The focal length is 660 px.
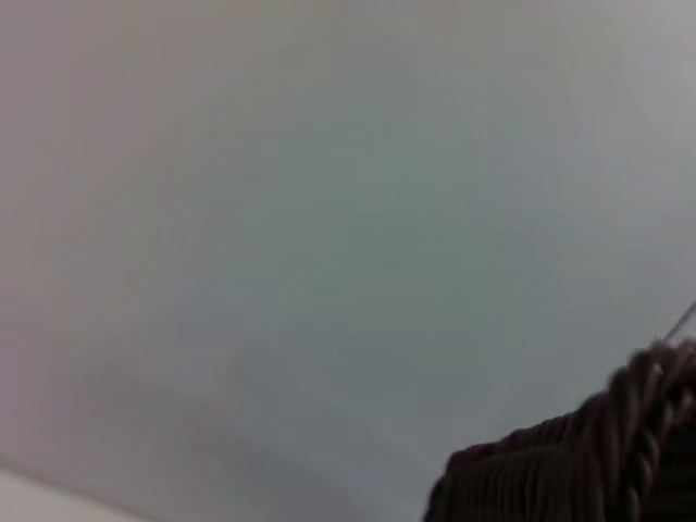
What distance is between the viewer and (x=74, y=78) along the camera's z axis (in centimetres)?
22.0

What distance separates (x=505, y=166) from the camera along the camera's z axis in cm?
29.5

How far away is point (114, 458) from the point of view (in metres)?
0.279

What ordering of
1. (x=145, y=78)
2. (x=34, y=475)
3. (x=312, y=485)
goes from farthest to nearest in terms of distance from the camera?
(x=312, y=485)
(x=34, y=475)
(x=145, y=78)

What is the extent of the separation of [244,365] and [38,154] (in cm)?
11.6

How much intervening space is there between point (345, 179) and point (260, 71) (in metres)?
0.055

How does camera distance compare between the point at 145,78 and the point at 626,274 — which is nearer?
the point at 145,78

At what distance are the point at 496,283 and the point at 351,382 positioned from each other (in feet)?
0.275

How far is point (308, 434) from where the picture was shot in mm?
311

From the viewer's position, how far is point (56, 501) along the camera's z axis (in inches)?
10.66

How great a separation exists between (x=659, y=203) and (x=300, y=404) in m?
0.207

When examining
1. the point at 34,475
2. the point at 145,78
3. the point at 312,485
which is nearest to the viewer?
the point at 145,78

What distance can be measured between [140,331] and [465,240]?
14.6 centimetres

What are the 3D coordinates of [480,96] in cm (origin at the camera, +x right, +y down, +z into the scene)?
(5.8, -7.0, 27.7)

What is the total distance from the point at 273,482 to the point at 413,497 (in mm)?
83

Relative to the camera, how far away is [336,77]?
0.824ft

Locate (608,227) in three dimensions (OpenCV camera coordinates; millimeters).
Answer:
(133, -18, 332)

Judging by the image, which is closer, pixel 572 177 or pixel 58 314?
pixel 58 314

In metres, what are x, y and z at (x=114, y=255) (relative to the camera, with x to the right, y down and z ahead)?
(-0.083, -0.003, 0.245)

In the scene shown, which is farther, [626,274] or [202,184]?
[626,274]

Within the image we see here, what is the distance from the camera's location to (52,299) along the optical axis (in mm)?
244

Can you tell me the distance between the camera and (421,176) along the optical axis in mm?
281

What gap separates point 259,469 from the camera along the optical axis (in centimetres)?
30.8
